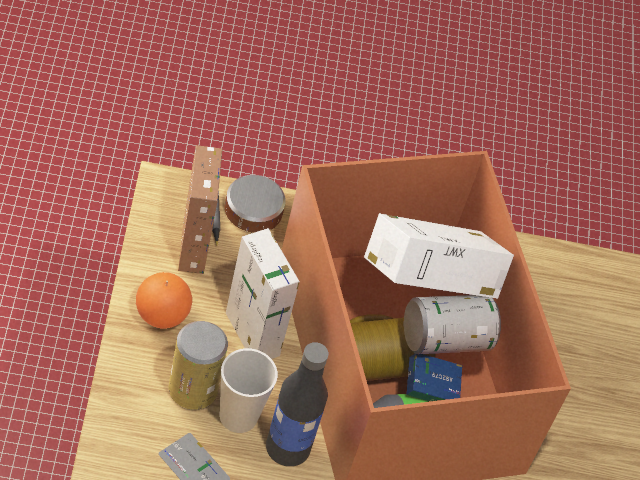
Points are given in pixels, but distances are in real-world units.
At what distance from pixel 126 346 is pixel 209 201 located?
0.230 meters

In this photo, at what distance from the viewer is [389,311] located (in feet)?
8.082

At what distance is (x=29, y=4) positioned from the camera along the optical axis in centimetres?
379.3

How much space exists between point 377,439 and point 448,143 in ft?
5.455

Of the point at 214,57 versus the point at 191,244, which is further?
the point at 214,57

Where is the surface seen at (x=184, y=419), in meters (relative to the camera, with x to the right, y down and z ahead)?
(-0.179, 0.237, 2.310)

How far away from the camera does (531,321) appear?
2264 mm

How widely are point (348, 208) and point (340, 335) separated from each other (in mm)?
262

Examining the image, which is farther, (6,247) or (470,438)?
(6,247)

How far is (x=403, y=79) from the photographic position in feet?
12.601

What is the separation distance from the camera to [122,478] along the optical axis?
2.244 metres

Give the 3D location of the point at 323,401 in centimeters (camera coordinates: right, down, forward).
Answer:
(0.4, 20.2, 219.1)

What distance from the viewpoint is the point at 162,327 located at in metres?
2.362

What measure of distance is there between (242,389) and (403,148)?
4.870 feet

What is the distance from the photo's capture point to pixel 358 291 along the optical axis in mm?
2475

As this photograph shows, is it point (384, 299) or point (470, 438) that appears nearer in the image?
point (470, 438)

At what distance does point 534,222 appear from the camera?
12.012 feet
